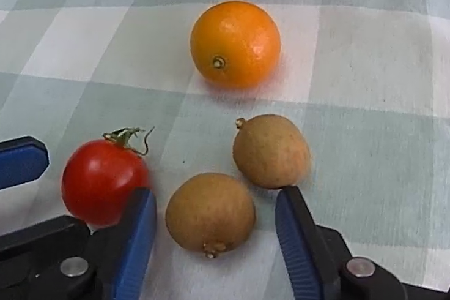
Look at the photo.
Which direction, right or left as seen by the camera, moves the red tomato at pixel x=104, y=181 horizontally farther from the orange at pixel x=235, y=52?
left

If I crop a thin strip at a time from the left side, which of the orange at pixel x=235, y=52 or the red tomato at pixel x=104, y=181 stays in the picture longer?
the orange

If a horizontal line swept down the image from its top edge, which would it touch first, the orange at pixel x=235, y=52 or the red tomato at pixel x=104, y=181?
the orange

